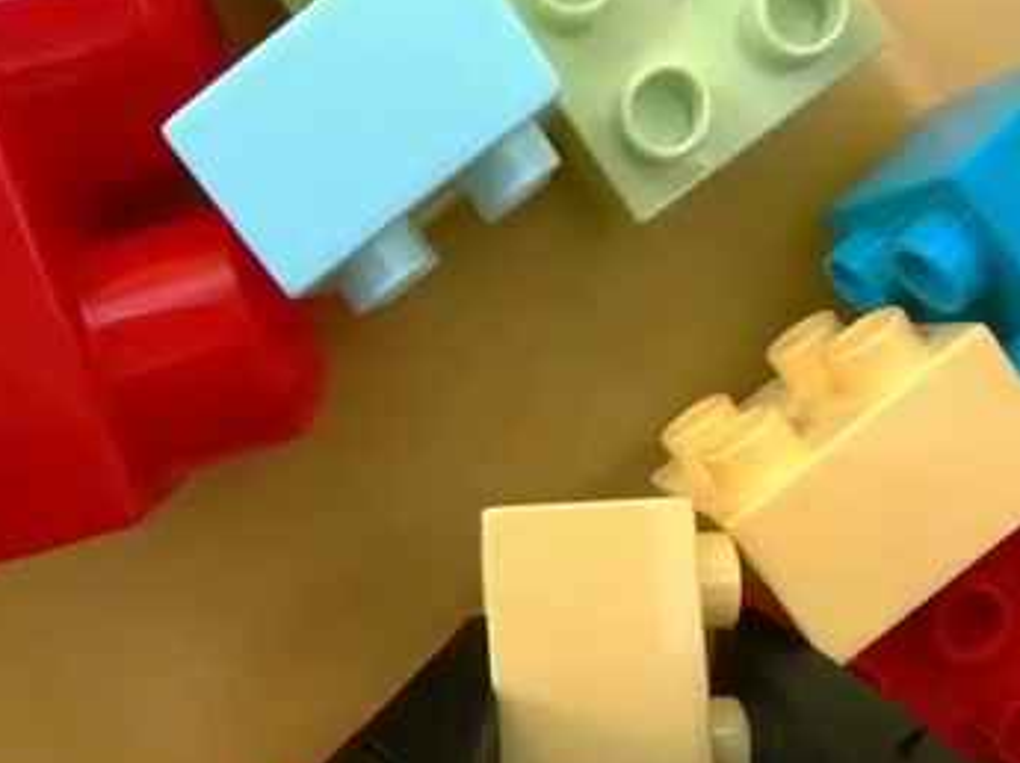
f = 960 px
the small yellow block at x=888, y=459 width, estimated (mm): 31
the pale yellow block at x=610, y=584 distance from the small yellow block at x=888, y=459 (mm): 31
